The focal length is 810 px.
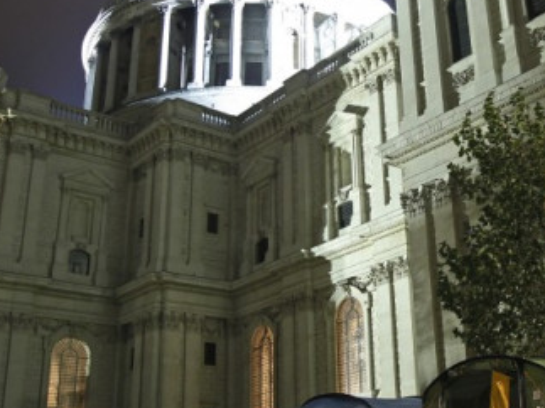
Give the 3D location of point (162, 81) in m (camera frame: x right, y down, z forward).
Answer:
(-6.68, -7.56, 50.34)

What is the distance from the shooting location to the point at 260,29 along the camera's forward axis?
53205 mm

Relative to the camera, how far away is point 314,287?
32.6 metres

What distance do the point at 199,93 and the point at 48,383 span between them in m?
20.0

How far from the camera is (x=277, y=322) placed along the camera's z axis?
34.4 meters

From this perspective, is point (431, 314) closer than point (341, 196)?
Yes

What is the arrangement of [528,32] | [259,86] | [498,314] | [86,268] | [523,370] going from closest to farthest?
[523,370]
[498,314]
[528,32]
[86,268]
[259,86]

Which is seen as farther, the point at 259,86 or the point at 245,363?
the point at 259,86

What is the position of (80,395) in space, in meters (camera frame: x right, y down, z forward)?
(-8.11, 8.11, 36.29)

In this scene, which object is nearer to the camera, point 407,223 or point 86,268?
point 407,223

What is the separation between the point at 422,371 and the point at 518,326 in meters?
6.86

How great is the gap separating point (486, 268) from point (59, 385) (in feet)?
82.4

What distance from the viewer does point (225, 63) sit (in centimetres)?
5275

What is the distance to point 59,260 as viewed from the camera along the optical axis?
122 feet

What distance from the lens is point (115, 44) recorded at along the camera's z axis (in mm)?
54625

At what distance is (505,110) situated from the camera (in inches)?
813

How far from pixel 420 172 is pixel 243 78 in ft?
98.8

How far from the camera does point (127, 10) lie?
54.4 m

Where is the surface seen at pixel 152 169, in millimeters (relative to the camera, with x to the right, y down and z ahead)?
(-5547, -1662, 38676)

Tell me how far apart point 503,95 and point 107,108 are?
3615cm

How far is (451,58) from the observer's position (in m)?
23.3

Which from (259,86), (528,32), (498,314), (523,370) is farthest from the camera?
(259,86)

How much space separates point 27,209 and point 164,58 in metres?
17.5
